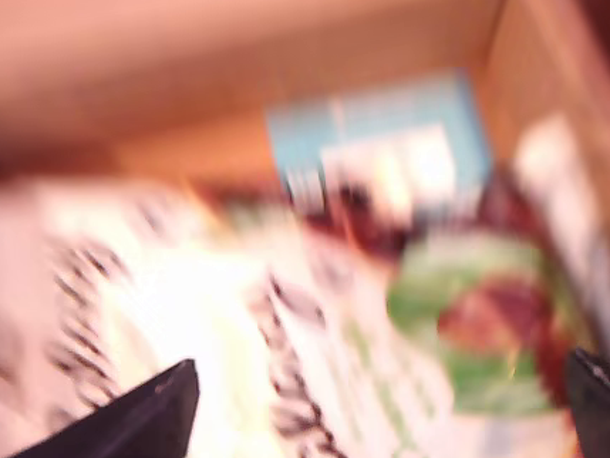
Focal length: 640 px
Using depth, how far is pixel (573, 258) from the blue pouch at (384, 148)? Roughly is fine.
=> 8 cm
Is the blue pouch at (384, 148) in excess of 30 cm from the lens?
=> no
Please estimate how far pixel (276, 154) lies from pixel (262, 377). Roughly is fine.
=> 9 cm
